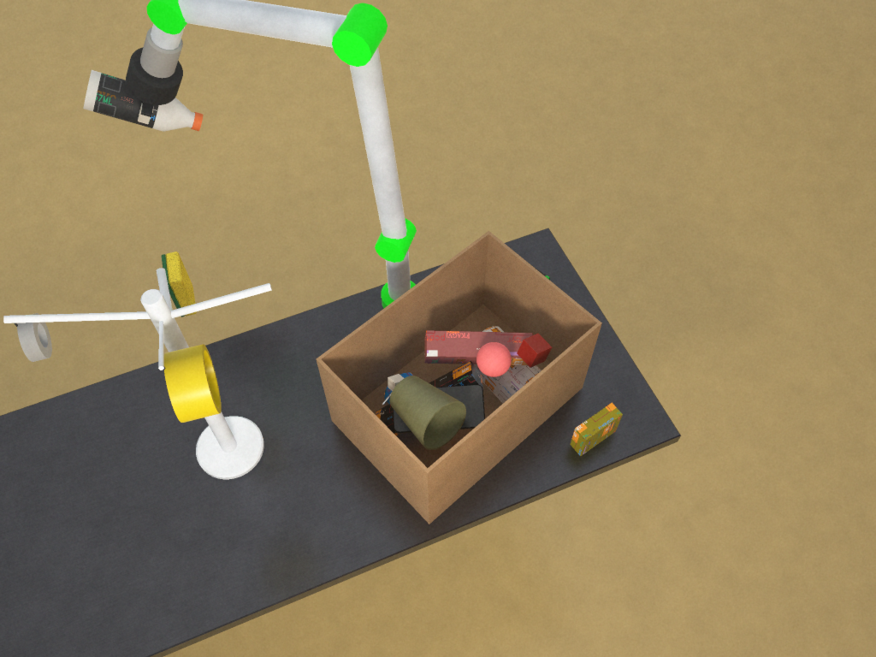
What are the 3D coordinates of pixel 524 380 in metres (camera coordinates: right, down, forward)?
(0.149, 0.089, 1.412)

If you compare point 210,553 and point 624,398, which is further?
point 624,398

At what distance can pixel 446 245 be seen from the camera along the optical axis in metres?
2.62

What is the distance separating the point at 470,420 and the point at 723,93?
2172 mm

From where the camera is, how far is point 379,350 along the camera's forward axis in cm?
141.4

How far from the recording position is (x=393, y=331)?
1404 mm

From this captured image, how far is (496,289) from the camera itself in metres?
1.52

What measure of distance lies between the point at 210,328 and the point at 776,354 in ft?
5.47

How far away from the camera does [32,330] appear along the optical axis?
1.02m

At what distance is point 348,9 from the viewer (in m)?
3.25

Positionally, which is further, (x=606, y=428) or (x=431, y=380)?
(x=431, y=380)

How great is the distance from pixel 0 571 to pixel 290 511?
472mm

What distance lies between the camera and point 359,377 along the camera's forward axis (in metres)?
1.43

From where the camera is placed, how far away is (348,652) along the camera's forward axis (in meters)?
1.96

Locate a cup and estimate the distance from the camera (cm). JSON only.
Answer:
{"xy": [423, 407], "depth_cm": 124.7}

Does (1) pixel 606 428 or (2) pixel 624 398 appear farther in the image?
(2) pixel 624 398

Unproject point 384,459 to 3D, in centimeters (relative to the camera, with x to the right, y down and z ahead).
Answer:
(-8.7, 21.4, 134.1)

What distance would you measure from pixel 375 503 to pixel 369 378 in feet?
0.72
